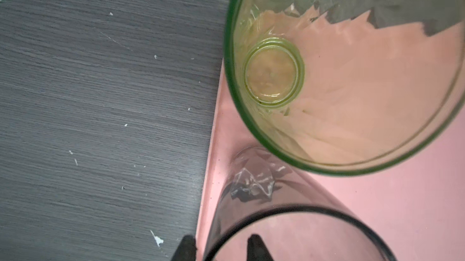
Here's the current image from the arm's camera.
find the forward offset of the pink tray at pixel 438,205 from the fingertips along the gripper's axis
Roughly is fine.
4 in.
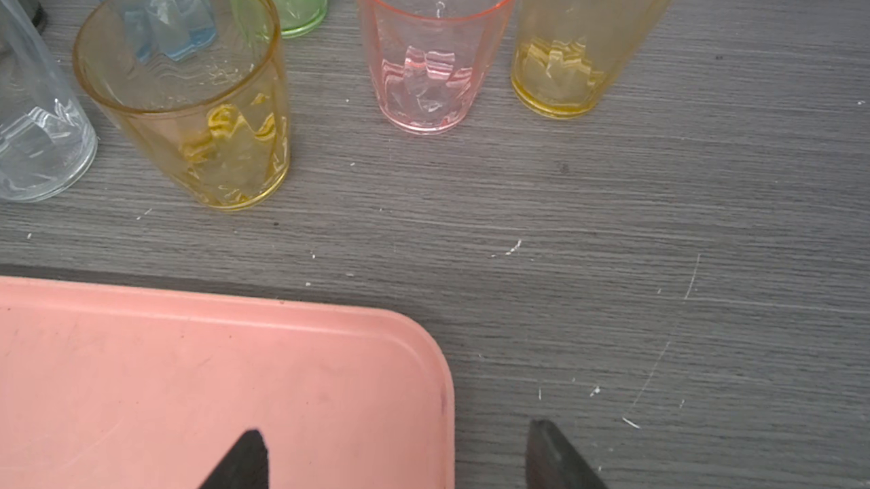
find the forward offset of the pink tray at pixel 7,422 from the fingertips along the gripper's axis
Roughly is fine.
3 in.
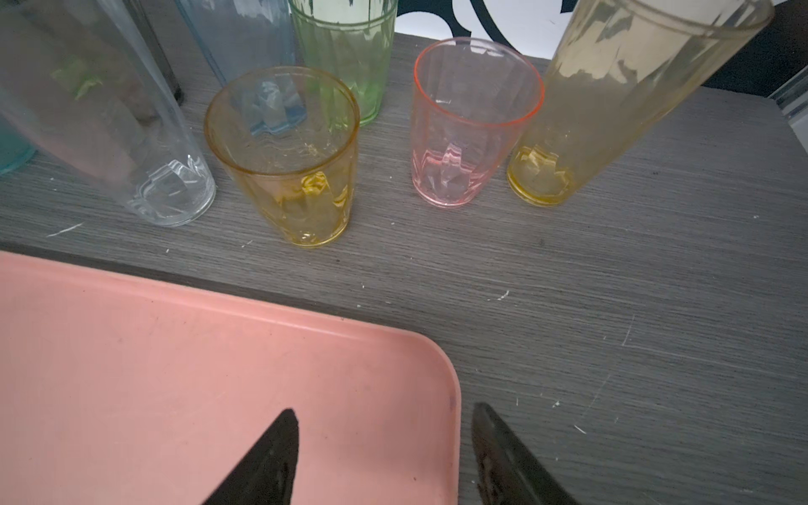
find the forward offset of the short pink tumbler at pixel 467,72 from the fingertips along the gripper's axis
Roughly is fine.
7 in.
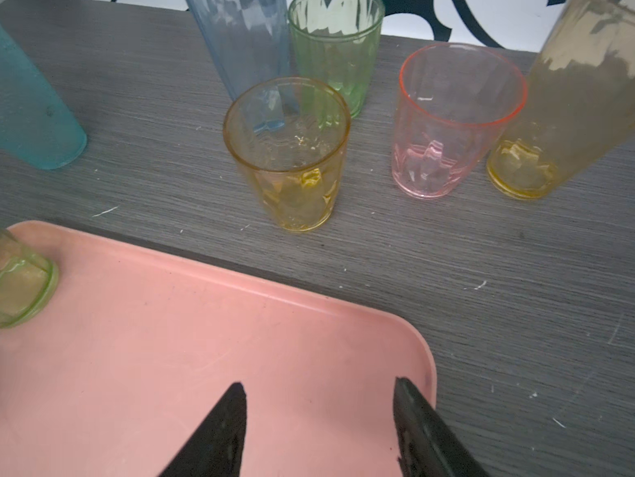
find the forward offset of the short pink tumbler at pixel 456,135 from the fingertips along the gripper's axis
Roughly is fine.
5 in.
